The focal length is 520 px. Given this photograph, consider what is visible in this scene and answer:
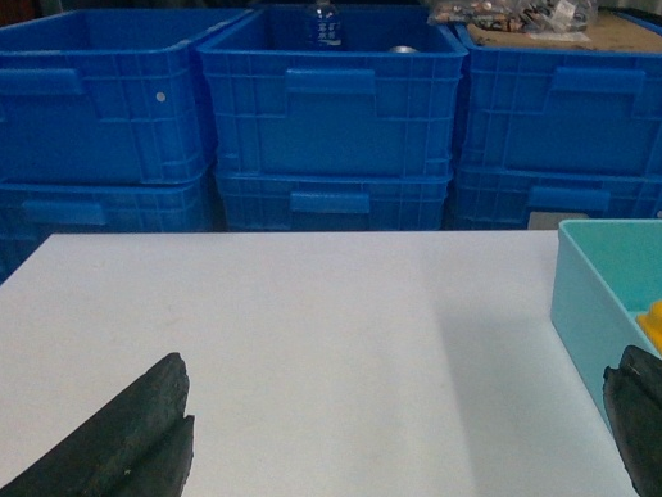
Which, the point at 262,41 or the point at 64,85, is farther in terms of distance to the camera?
the point at 262,41

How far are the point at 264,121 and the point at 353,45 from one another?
16.17 inches

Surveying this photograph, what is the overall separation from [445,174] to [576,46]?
27.3 cm

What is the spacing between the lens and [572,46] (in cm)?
70.6

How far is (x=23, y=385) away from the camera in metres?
0.445

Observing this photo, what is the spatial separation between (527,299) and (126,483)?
1.629ft

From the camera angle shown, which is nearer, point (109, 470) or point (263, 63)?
point (109, 470)

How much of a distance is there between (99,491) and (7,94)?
2.111ft

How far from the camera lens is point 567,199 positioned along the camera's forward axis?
680 millimetres

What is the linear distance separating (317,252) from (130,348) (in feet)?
0.750

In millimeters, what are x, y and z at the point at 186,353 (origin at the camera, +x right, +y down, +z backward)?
(-128, 94, -472)

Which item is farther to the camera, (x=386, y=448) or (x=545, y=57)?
(x=545, y=57)

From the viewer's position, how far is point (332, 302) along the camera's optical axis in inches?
20.85

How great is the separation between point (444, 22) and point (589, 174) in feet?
1.031

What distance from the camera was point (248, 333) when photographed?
49.2 cm

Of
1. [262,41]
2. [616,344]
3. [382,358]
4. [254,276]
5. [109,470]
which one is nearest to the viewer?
[109,470]

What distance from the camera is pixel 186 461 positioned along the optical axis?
102mm

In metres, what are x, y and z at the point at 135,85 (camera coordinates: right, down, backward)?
(-0.215, -0.180, -0.580)

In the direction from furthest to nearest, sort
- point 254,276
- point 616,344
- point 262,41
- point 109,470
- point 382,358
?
point 262,41
point 254,276
point 382,358
point 616,344
point 109,470

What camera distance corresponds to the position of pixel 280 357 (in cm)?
46.2

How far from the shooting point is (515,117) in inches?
25.60

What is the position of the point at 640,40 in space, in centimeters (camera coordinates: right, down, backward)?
(45.1, -30.4, -72.5)

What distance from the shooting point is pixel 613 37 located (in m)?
0.742
